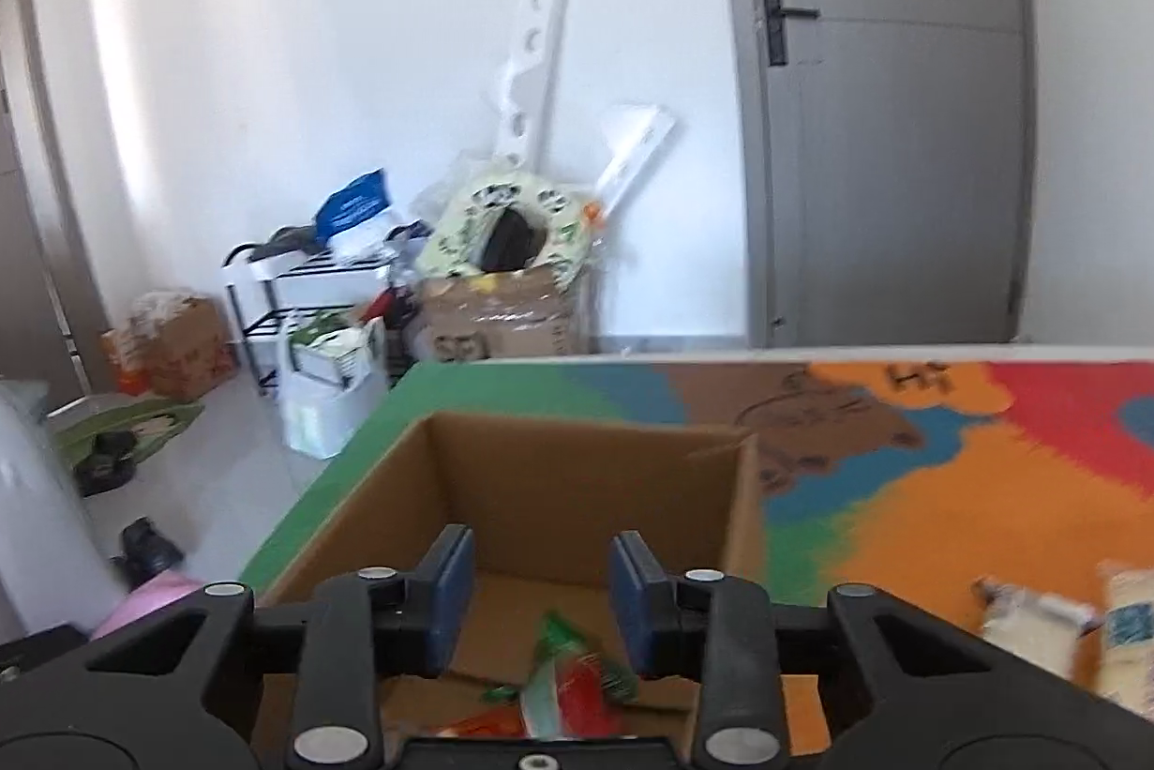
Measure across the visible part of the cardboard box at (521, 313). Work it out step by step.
Real size ≈ 43.4 cm
Edges: (425, 319), (589, 309)
Apparent size = sqrt((589 - 425)^2 + (319 - 309)^2) = 164 px
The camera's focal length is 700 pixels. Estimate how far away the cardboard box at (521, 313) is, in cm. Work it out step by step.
Depth = focal length * real size / apparent size = 700 * 43.4 / 164 = 185.2 cm
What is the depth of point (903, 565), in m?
0.325
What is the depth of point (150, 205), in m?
2.275
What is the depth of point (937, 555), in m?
0.324
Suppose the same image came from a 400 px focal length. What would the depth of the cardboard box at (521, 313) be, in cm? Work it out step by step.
Depth = focal length * real size / apparent size = 400 * 43.4 / 164 = 105.9 cm
